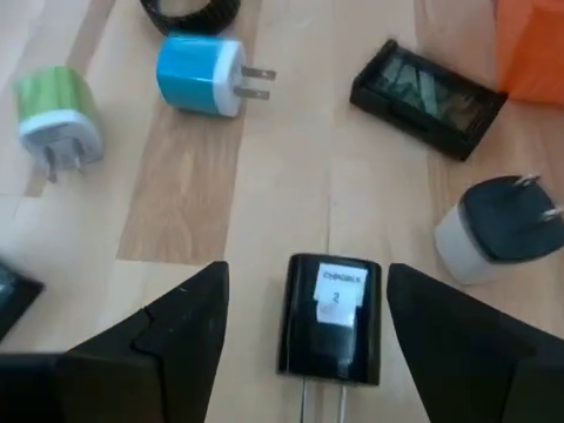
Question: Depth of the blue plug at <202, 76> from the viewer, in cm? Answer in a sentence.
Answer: The range from the camera to the blue plug at <202, 76> is 16.8 centimetres.

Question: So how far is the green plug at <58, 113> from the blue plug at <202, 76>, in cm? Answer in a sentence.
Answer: The direct distance between the green plug at <58, 113> and the blue plug at <202, 76> works out to 6.2 centimetres.

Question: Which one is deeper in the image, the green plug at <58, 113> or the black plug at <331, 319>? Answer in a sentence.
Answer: Depth comparison of the black plug at <331, 319> and the green plug at <58, 113>: the farther is the green plug.

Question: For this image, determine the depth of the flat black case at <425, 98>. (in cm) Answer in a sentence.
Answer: Looking through the camera, the flat black case at <425, 98> is about 17.4 centimetres away.

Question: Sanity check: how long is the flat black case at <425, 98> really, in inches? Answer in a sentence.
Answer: At full length, the flat black case at <425, 98> measures close to 2.4 inches.

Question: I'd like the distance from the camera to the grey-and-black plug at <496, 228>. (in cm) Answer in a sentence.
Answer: The z-distance from the camera to the grey-and-black plug at <496, 228> is 12.3 centimetres.

